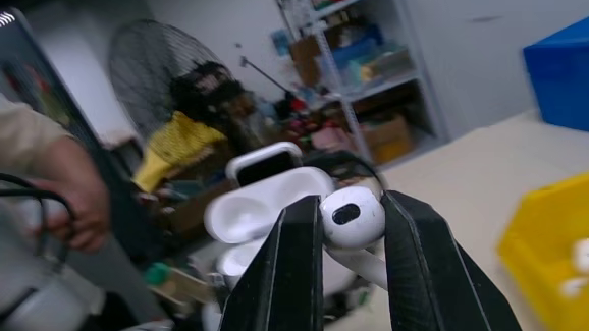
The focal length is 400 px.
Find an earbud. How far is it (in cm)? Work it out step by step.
Location: (352, 212)
Endpoints: (348, 187), (359, 248)
Size in pixels = √((359 - 348)² + (248 - 187)²) = 62 px
True size ≈ 1.6 cm
Distance from the camera = focal length × true size / size in pixels = 400 × 1.6 / 62 = 10.3 cm
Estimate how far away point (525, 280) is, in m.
0.327
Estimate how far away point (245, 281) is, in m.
0.069
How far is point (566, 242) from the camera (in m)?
0.369
